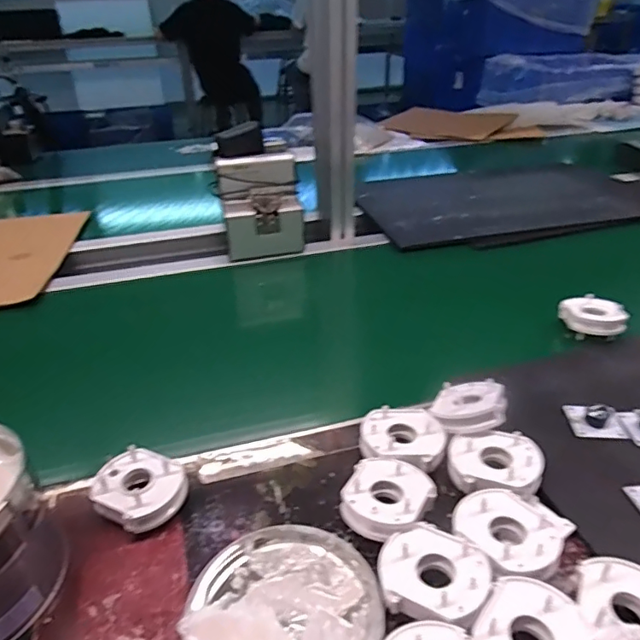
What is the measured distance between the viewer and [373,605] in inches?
14.31

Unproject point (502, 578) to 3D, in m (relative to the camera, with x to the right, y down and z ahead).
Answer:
(0.118, 0.168, 0.345)

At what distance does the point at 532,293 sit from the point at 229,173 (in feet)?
1.862

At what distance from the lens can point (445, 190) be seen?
1102mm

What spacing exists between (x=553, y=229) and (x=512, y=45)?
1.824 metres

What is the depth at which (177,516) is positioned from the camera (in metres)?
0.431

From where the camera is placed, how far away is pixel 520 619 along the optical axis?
32.8 cm

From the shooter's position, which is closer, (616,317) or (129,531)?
(129,531)

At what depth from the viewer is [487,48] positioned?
7.598ft

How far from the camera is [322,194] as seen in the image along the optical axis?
0.916 meters

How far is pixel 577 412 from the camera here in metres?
0.511

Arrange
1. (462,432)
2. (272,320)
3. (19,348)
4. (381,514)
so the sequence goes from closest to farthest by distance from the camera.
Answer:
(381,514) < (462,432) < (19,348) < (272,320)

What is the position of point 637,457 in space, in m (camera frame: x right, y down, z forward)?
(0.279, 0.121, 0.467)

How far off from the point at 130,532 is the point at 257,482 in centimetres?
10.7

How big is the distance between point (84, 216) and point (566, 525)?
99.8cm

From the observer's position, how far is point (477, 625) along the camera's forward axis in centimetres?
32.1

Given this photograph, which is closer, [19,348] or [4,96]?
[19,348]

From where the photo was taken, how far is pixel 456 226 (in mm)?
913

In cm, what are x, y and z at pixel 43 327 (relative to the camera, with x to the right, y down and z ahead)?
(-41.0, 1.1, 78.9)

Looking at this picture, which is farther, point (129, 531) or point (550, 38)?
point (550, 38)

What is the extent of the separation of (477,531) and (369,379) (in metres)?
0.708

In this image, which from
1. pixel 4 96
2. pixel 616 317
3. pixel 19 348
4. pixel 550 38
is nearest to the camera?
pixel 616 317

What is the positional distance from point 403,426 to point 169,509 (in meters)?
0.208
